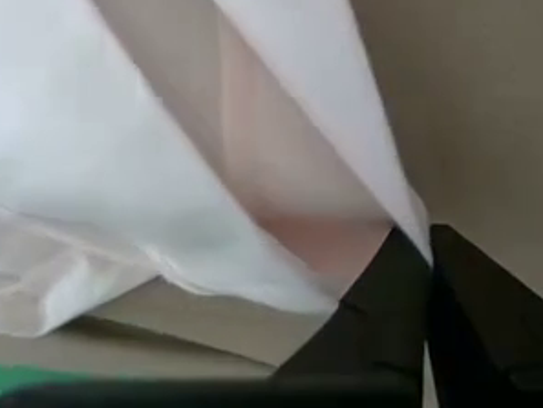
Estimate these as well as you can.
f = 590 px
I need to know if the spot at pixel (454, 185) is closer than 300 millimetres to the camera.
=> yes
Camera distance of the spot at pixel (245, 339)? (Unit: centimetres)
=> Around 15.3 centimetres.
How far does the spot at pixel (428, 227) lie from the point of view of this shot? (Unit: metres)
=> Roughly 0.100 metres.
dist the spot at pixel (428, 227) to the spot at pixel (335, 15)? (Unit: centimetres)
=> Roughly 4.0 centimetres.
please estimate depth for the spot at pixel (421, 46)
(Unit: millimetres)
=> Looks like 114 millimetres.
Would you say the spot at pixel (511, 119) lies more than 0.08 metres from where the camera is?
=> yes
